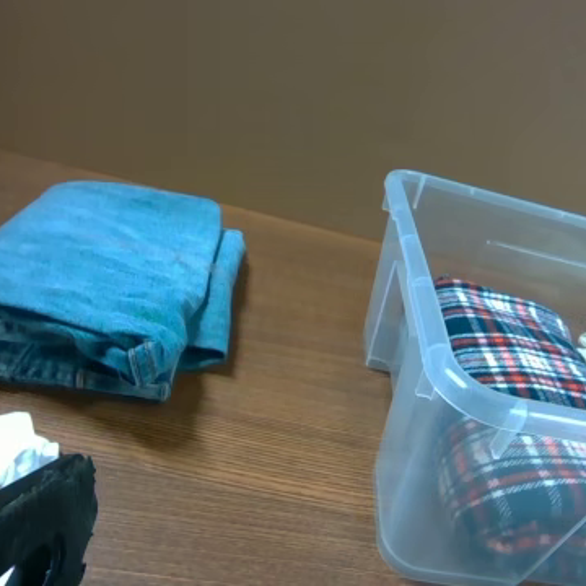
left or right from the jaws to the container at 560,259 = right
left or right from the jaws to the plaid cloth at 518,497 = right
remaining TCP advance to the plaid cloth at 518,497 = 9.8 centimeters
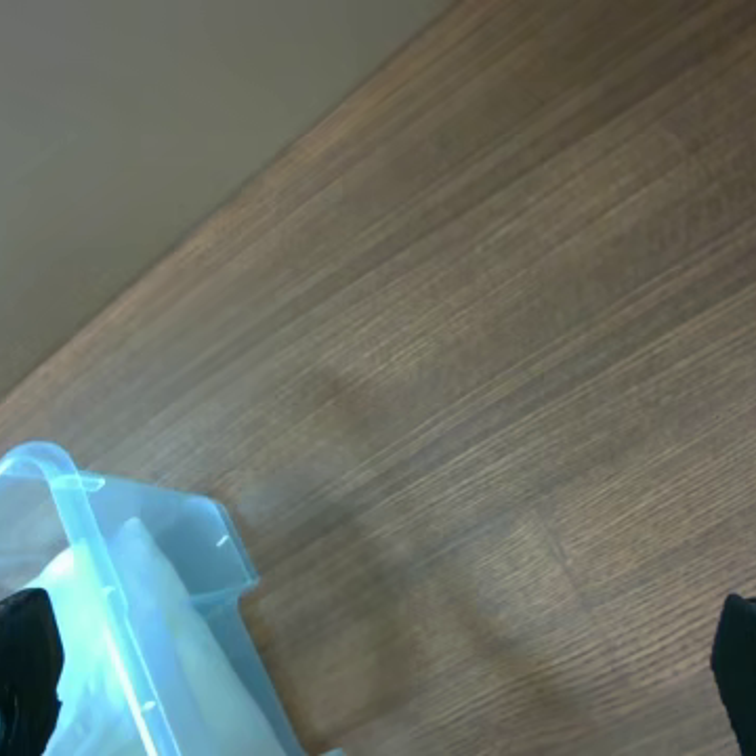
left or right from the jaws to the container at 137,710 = left
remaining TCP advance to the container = 11.2 centimeters
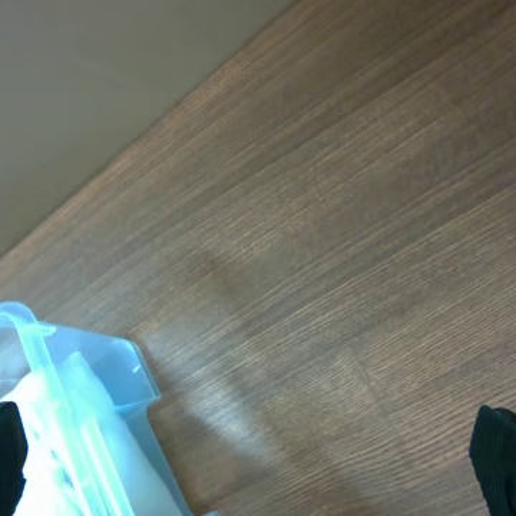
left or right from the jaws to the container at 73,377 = left
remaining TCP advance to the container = 17.5 centimeters
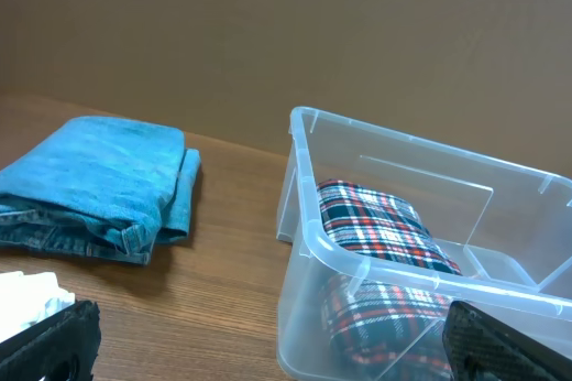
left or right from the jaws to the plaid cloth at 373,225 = right
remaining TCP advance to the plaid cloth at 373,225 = 24.3 centimeters
